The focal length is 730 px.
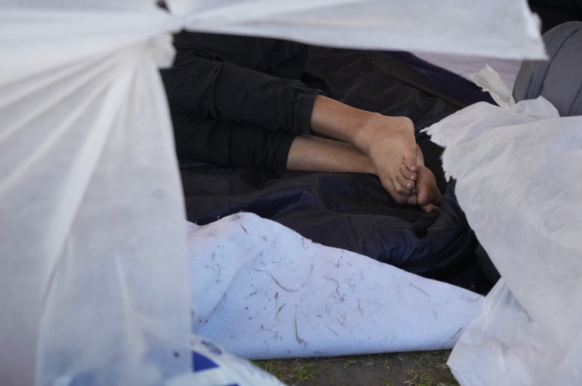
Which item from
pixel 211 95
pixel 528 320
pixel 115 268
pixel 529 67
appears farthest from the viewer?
pixel 211 95

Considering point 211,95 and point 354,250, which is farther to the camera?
point 211,95

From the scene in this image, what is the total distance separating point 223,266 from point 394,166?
0.45 meters

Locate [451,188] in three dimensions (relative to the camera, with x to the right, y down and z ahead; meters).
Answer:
(0.33, -0.01, 1.48)

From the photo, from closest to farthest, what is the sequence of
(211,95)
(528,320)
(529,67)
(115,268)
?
(115,268) < (528,320) < (529,67) < (211,95)

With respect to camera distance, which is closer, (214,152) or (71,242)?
(71,242)

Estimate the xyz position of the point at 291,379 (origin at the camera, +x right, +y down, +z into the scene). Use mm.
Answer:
(2, 312, 1231)

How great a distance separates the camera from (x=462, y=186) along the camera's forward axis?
47.2 inches

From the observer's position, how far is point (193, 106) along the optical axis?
65.0 inches

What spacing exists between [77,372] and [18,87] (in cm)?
29

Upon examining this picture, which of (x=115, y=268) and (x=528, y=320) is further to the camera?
(x=528, y=320)

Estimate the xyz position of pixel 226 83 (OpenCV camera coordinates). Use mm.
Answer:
(-141, -243, 1633)

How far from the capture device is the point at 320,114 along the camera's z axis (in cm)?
160

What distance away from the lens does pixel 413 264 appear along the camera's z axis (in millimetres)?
1358

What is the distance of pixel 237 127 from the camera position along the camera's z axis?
1673 mm

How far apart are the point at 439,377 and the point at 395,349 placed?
0.09 metres

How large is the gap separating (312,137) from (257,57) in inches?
11.8

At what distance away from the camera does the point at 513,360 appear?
3.68 feet

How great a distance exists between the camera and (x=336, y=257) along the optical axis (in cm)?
132

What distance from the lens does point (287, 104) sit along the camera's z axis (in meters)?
1.60

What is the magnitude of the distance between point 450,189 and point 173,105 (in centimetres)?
66

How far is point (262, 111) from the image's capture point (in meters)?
1.61

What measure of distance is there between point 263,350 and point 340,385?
0.47 feet
